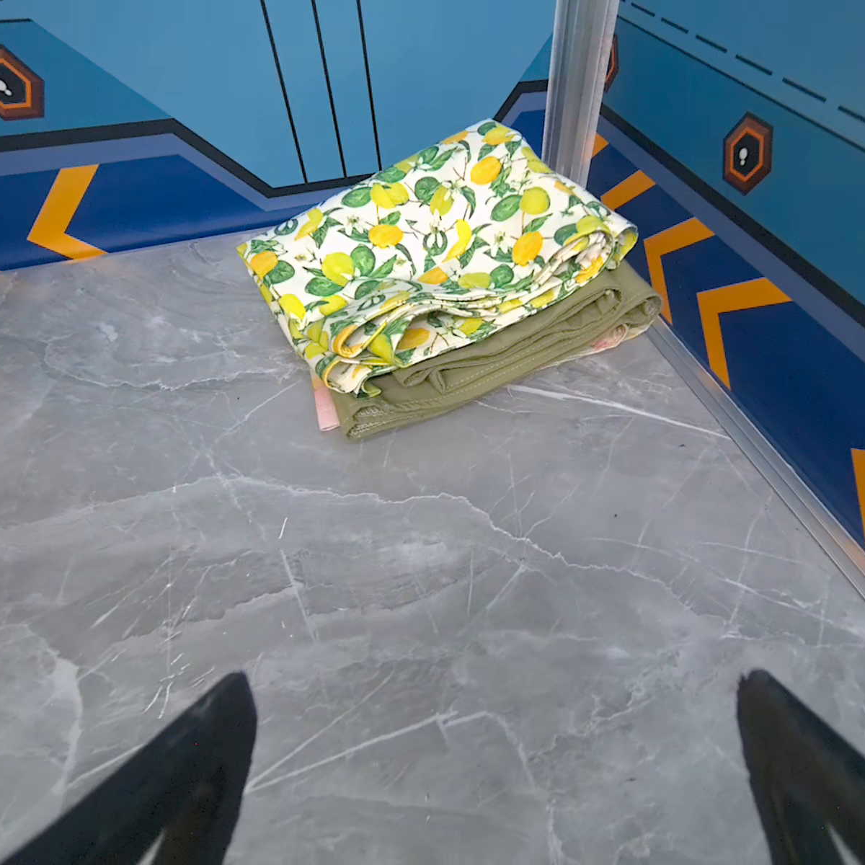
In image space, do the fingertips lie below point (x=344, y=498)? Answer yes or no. yes
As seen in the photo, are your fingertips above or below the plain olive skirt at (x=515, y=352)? below
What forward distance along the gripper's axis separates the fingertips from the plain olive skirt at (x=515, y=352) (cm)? 23.7
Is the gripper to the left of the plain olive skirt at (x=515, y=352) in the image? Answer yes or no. yes
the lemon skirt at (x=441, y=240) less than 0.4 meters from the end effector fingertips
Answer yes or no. yes
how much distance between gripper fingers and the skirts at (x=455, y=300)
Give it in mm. 232
